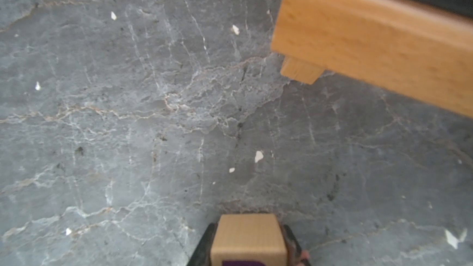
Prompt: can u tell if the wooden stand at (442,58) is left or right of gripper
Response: Right.

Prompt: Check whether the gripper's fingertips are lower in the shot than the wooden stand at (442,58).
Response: Yes.

